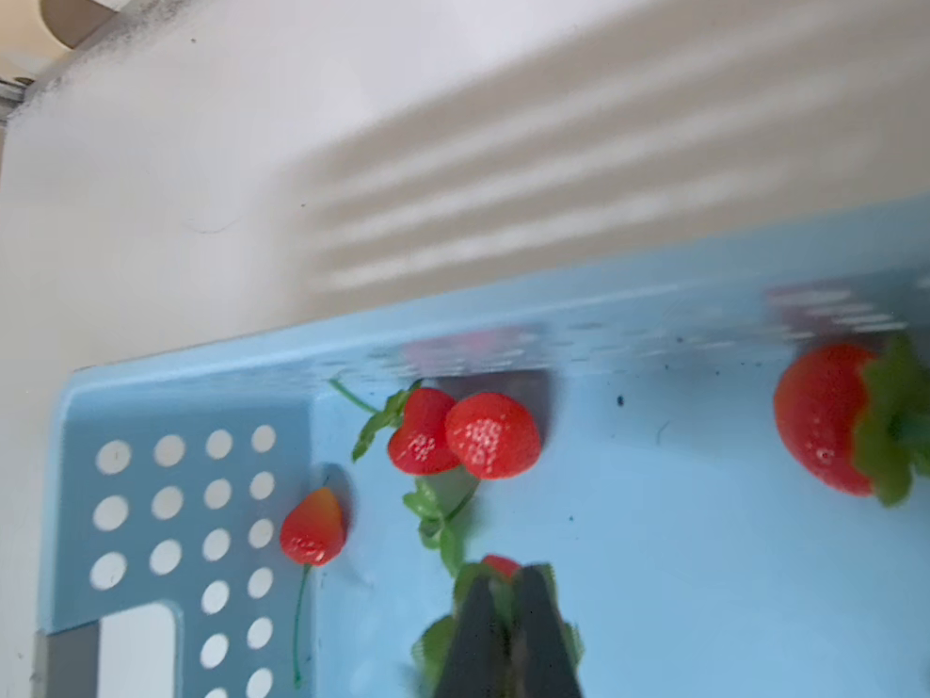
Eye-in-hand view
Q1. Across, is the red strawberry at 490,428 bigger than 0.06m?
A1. No.

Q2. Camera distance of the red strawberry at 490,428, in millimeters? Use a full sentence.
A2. The camera is separated from the red strawberry at 490,428 by 165mm.

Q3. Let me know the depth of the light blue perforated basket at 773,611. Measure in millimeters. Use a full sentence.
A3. The z-distance from the camera to the light blue perforated basket at 773,611 is 130mm.

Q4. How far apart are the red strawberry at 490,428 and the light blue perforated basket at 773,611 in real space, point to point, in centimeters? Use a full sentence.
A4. Between the red strawberry at 490,428 and the light blue perforated basket at 773,611, the distance is 7.2cm.

